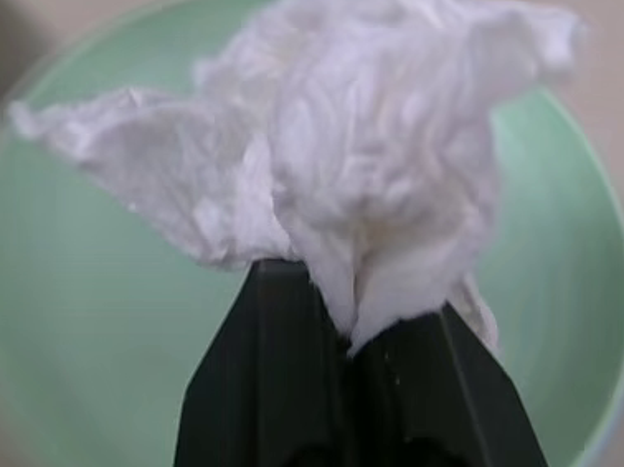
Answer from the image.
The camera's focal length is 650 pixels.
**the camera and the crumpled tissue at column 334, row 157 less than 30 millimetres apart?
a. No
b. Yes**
a

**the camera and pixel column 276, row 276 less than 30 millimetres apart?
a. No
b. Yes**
a

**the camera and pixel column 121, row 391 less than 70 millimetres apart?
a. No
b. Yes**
a

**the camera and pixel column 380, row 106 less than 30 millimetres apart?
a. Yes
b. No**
b

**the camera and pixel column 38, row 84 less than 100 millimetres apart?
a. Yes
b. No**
b

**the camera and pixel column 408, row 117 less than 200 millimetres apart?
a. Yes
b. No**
a

